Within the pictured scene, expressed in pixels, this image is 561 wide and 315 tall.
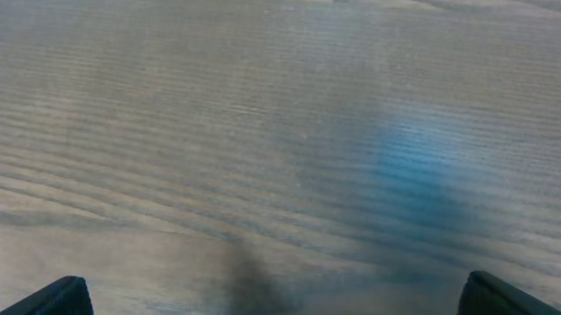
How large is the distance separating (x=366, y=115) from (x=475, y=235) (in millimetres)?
83

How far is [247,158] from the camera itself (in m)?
0.219

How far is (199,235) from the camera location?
0.198 m

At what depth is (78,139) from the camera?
23.1cm

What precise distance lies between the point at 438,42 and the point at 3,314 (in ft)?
0.844

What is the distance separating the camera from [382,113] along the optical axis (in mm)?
230

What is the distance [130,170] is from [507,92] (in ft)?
0.712

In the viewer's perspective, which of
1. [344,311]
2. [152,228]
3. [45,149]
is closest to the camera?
[344,311]

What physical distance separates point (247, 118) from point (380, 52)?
0.094 metres

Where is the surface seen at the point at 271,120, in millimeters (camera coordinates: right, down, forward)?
(-6, -21, 231)

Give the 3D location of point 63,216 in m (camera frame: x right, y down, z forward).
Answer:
(-0.114, 0.031, 0.207)

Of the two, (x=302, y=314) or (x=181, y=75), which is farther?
(x=181, y=75)

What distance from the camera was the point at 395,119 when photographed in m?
0.227

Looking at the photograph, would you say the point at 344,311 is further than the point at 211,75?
No

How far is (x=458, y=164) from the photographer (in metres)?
0.211

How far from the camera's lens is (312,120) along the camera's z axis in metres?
0.229

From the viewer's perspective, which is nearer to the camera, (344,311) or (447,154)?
(344,311)

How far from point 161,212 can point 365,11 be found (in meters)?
0.186

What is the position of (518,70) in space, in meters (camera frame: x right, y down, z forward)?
(0.140, -0.052, 0.241)

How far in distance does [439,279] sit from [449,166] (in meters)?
0.059

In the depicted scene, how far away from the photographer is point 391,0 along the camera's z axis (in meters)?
0.277

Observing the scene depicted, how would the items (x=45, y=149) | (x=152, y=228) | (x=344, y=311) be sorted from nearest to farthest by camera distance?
1. (x=344, y=311)
2. (x=152, y=228)
3. (x=45, y=149)

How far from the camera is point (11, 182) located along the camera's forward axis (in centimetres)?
21.9
